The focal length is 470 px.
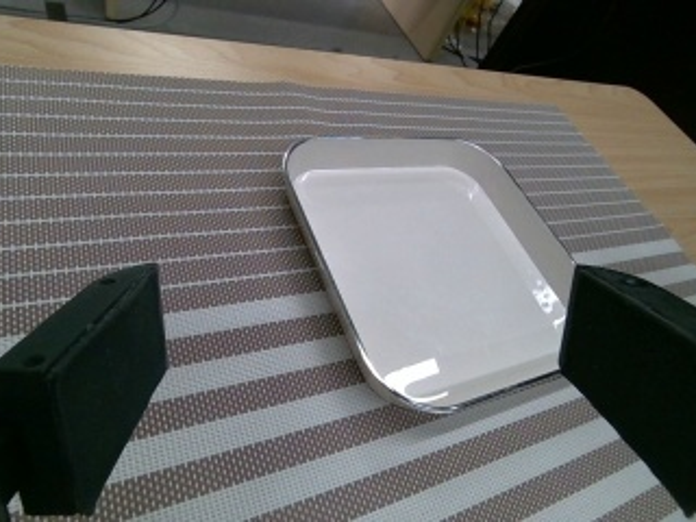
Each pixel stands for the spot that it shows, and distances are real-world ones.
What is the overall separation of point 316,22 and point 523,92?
60.37 inches

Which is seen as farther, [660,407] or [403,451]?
[403,451]

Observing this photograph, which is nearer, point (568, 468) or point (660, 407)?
point (660, 407)

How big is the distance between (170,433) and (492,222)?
0.712 feet

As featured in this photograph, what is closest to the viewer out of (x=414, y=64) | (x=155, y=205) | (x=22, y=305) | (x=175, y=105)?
(x=22, y=305)

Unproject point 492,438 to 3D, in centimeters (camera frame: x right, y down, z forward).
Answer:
(6.2, 7.6, 20.5)

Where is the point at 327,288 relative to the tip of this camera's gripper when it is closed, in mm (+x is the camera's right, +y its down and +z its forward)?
(-12, 4, 92)

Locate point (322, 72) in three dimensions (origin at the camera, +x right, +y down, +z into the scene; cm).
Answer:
(-1.8, -13.0, 32.4)

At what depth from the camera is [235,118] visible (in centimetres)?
26.3

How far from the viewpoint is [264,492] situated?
6.22 inches

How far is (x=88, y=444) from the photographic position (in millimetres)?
65

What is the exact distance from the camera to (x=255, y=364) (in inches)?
7.22

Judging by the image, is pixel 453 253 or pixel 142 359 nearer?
pixel 142 359

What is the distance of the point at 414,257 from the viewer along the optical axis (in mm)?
251

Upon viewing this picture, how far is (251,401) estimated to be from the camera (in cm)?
17.5

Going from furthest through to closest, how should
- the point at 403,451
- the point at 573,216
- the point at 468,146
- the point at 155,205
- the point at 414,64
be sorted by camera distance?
the point at 414,64, the point at 573,216, the point at 468,146, the point at 155,205, the point at 403,451

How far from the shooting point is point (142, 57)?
0.264 metres

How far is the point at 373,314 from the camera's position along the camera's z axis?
21.9cm

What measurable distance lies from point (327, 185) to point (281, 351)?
0.339 feet

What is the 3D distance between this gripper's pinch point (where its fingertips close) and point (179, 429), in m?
0.092

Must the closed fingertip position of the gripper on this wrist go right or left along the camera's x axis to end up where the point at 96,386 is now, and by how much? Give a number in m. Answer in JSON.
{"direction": "left", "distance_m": 0.040}

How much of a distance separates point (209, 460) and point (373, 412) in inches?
2.61

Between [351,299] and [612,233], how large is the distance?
0.220 m

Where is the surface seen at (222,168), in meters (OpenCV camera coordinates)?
(-0.064, -0.047, 0.238)

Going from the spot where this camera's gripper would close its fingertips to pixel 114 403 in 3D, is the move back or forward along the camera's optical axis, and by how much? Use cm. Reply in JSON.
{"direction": "back", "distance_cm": 4.2}

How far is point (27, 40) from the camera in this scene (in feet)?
0.783

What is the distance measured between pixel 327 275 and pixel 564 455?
13.3 cm
